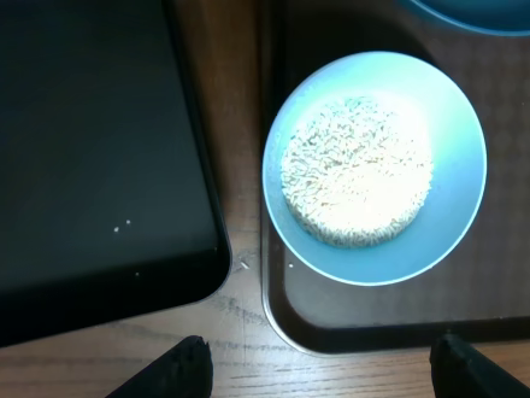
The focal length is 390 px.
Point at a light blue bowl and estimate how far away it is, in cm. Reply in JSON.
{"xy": [383, 74], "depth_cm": 21.3}
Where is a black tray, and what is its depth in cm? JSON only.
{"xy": [528, 282], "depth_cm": 28.8}
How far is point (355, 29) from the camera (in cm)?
23.3
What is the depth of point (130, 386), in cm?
6.7
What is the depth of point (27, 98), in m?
0.211
